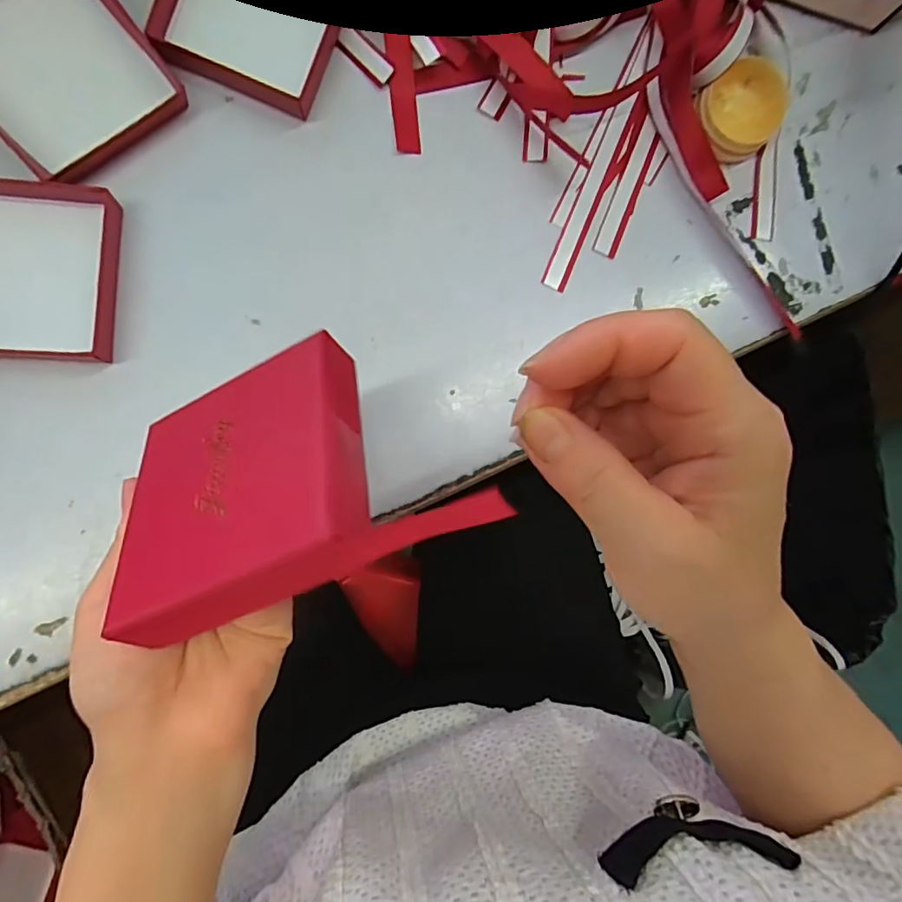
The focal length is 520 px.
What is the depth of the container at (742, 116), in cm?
34.0
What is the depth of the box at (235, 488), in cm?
17.9
